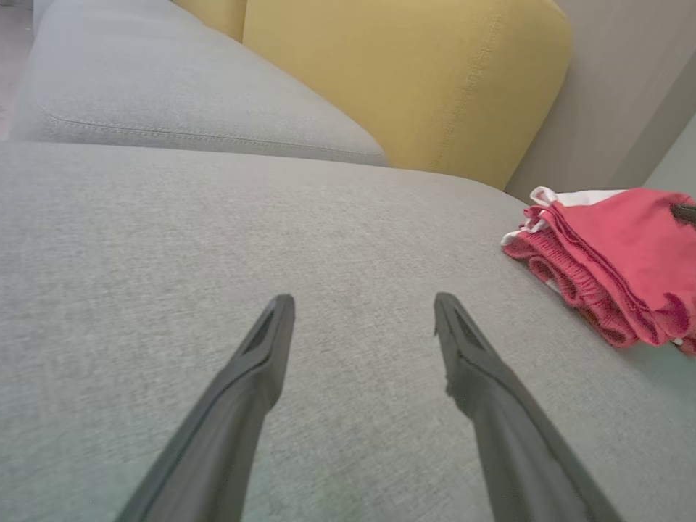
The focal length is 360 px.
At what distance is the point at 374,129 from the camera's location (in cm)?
80.0

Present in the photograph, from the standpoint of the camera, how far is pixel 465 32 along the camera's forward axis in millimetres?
613

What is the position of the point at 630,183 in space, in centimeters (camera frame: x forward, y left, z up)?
(78.4, -64.9, 17.9)

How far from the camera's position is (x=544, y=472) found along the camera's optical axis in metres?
0.055

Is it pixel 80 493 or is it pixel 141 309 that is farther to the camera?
pixel 141 309

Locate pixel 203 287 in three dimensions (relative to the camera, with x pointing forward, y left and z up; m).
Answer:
(0.168, 0.068, -0.013)

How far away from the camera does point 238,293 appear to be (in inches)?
6.73

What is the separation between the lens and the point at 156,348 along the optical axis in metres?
0.136

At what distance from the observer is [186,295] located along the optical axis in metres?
0.161

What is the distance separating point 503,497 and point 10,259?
19.7 centimetres

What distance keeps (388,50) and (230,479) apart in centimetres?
84.4

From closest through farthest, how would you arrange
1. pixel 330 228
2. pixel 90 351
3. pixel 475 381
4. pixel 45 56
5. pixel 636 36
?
pixel 475 381, pixel 90 351, pixel 330 228, pixel 45 56, pixel 636 36

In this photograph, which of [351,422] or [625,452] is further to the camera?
[625,452]

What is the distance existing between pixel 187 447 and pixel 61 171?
24.0cm

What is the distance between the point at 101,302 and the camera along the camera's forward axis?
14.5 centimetres

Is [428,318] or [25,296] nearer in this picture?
[25,296]

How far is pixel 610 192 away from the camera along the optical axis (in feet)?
1.032

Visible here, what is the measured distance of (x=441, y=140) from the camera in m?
0.688

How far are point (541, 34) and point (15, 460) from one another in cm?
82.9

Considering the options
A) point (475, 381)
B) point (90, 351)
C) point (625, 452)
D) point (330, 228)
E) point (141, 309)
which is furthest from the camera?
point (330, 228)

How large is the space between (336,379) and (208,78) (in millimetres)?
598

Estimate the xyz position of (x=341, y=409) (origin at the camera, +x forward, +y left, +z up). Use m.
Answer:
(0.139, 0.003, -0.059)

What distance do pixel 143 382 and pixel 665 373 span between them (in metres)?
0.339
